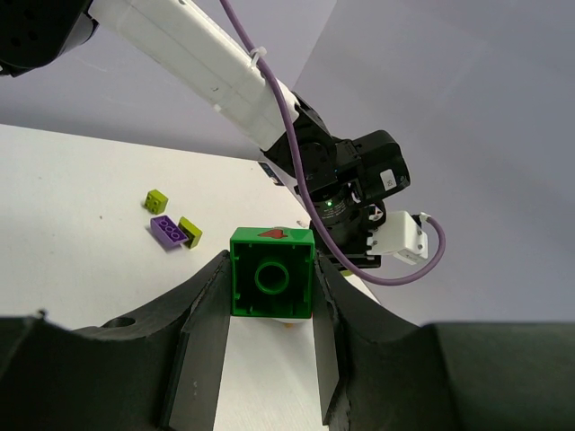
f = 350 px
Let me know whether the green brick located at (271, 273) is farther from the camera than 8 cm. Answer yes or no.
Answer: yes
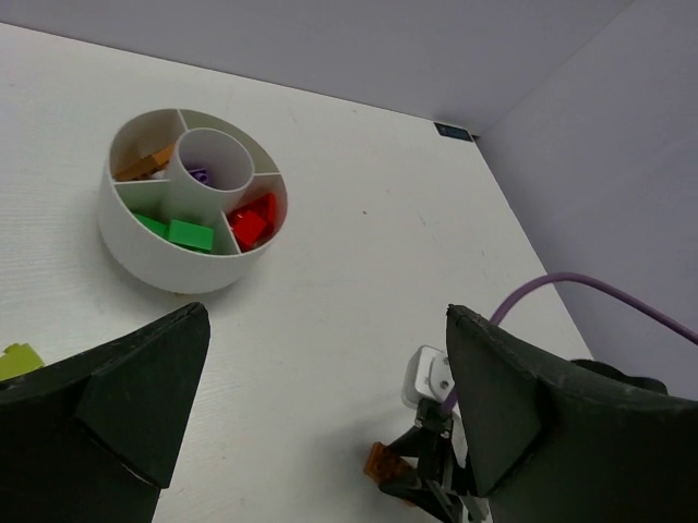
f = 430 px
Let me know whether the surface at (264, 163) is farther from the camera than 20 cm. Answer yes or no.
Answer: yes
